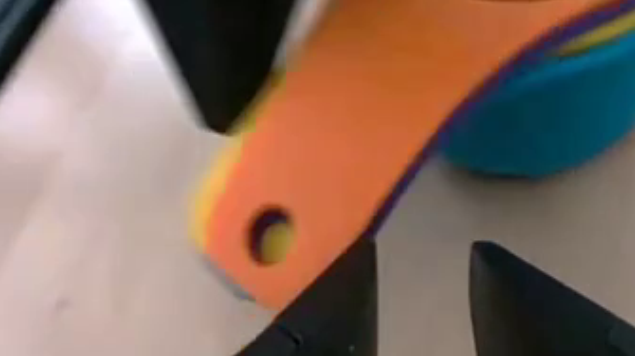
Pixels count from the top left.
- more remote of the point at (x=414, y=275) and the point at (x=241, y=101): The point at (x=414, y=275).
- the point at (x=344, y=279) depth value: 0.085 meters.
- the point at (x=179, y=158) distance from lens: 0.201 meters.
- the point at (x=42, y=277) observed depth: 0.190 meters.
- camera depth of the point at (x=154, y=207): 0.192 meters.
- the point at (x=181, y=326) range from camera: 0.167 meters.
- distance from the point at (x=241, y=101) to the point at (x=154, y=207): 0.076 meters.
